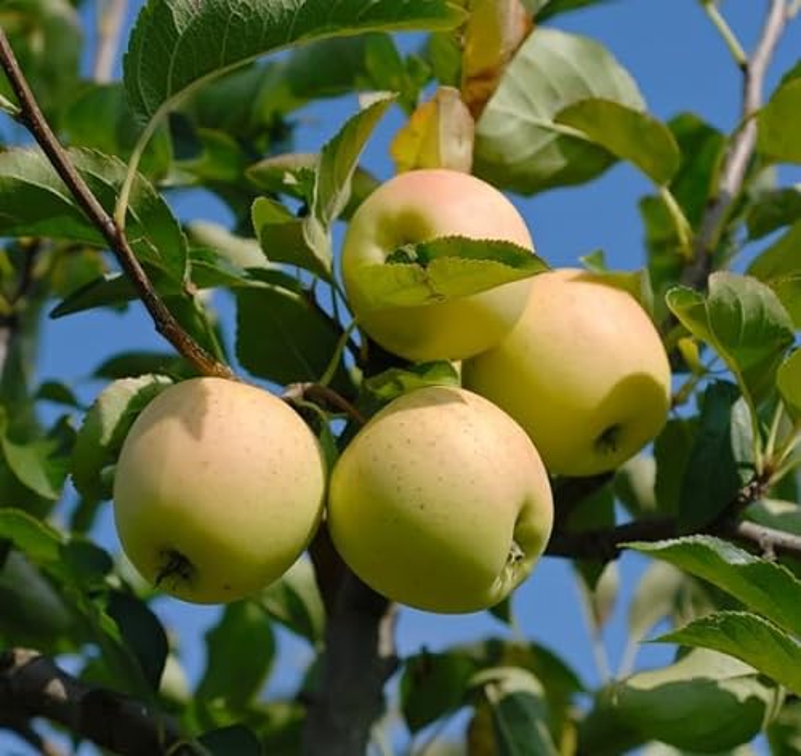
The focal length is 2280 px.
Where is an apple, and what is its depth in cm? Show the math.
Pixel: (217, 490)
Endpoints: (185, 599), (247, 385)
Size in the image = √((247 − 185)² + (599 − 385)²) = 223 px
Real size ≈ 7.2 cm
Depth = focal length × real size ÷ size in the image = 2280 × 7.2 ÷ 223 = 73.6 cm
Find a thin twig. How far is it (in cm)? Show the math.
Pixel: (322, 399)
Endpoints: (287, 386), (366, 418)
Size in the image = √((366 − 287)² + (418 − 386)²) = 85 px
Real size ≈ 3.0 cm
Depth = focal length × real size ÷ size in the image = 2280 × 3.0 ÷ 85 = 80.5 cm
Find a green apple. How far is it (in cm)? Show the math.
Pixel: (441, 502)
Endpoints: (378, 412), (505, 596)
Size in the image = √((505 − 378)² + (596 − 412)²) = 224 px
Real size ≈ 7.3 cm
Depth = focal length × real size ÷ size in the image = 2280 × 7.3 ÷ 224 = 74.3 cm
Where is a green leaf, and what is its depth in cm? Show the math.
Pixel: (444, 271)
Endpoints: (356, 285), (537, 257)
Size in the image = √((537 − 356)² + (285 − 257)²) = 183 px
Real size ≈ 6.0 cm
Depth = focal length × real size ÷ size in the image = 2280 × 6.0 ÷ 183 = 74.8 cm
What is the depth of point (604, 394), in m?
0.84
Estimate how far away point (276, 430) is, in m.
0.74
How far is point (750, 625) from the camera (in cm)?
74.0
